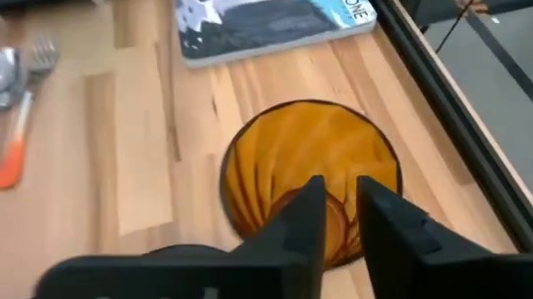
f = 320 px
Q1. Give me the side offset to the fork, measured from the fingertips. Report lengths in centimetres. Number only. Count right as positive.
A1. -29.2

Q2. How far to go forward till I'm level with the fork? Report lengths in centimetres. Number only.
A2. 23.7

